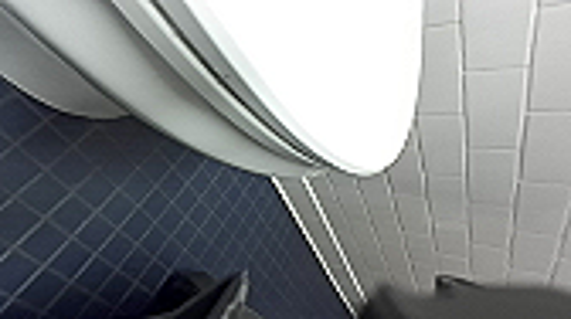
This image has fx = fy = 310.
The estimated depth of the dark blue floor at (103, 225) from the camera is 21.0 inches.
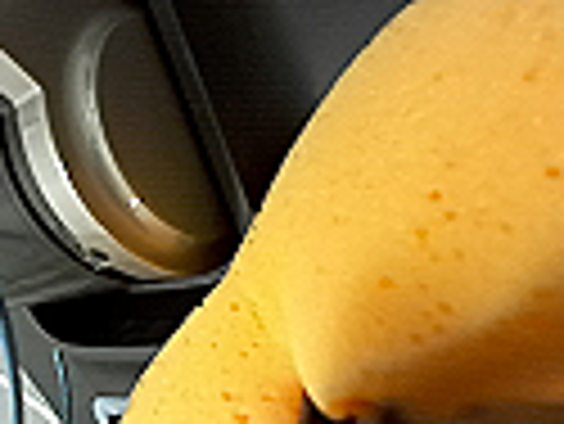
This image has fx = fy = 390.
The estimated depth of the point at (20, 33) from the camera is 4.8 inches.
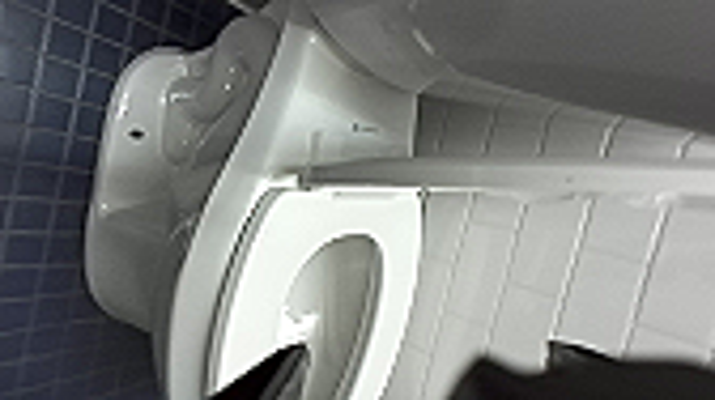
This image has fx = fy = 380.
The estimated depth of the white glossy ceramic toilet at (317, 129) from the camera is 15.9 inches.
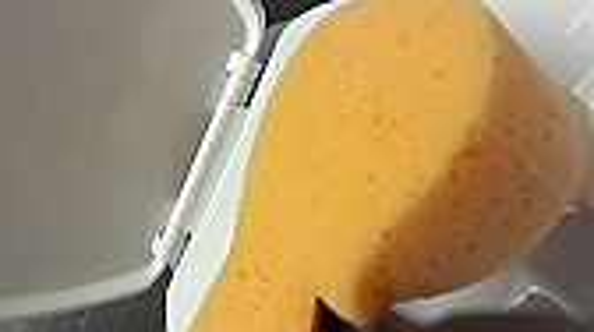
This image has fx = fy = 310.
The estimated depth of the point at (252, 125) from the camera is 10.8 inches.
